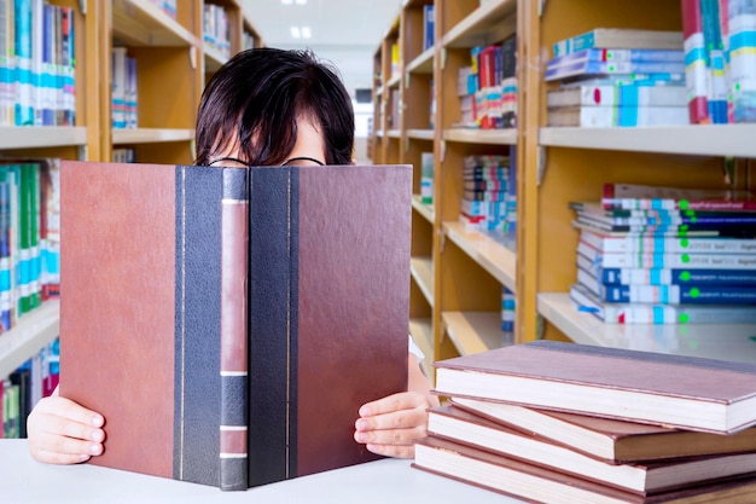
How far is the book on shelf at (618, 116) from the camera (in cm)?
180.4
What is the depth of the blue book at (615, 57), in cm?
179.6
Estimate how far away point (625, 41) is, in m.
1.84
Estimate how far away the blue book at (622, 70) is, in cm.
179.5
